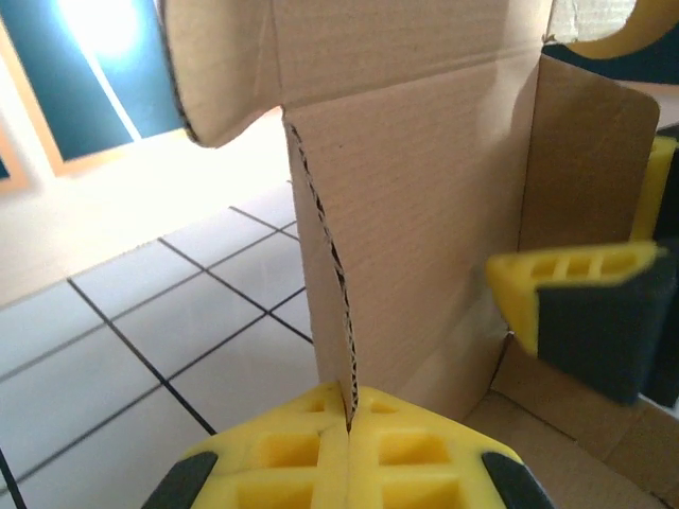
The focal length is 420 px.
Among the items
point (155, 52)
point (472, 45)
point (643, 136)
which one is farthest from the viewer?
point (155, 52)

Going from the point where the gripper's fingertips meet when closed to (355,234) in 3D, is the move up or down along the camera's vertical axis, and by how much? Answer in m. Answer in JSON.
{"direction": "up", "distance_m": 0.040}

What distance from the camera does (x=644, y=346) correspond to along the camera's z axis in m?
0.124

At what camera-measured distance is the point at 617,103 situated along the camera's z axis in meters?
0.163

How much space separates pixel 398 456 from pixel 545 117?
0.166m

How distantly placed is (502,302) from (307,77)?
0.415 ft

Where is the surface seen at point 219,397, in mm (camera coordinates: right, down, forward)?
(-84, 99, 296)

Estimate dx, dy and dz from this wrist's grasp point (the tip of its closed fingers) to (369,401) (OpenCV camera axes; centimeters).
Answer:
(0.5, -0.5, -1.0)

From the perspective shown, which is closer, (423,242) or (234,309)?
(423,242)

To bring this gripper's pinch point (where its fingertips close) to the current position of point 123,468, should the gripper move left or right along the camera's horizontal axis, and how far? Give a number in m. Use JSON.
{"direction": "left", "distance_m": 0.133}

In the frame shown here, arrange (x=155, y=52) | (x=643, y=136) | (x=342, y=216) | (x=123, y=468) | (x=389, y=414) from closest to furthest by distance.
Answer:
(x=389, y=414) < (x=342, y=216) < (x=643, y=136) < (x=123, y=468) < (x=155, y=52)

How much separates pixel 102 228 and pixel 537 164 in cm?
41.2

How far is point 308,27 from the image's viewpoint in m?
0.077

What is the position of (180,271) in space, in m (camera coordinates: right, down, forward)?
(-0.159, 0.015, 0.425)

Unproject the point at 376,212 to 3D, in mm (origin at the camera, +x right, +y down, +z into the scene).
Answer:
(11, -12, 117)

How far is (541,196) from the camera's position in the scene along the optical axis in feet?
0.652

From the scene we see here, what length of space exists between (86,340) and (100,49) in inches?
10.23

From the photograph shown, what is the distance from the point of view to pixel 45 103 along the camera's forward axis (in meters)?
0.359

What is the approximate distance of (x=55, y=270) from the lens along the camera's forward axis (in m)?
0.412

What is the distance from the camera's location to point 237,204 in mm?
544

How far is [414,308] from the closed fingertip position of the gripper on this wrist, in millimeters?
69

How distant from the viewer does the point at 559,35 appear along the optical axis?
16.7 centimetres

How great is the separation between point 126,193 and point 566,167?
16.18 inches

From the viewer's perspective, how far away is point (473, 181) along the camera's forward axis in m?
0.157

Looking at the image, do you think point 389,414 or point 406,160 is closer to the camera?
point 389,414

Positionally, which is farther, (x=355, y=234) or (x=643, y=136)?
(x=643, y=136)

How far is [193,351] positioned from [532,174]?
0.272 m
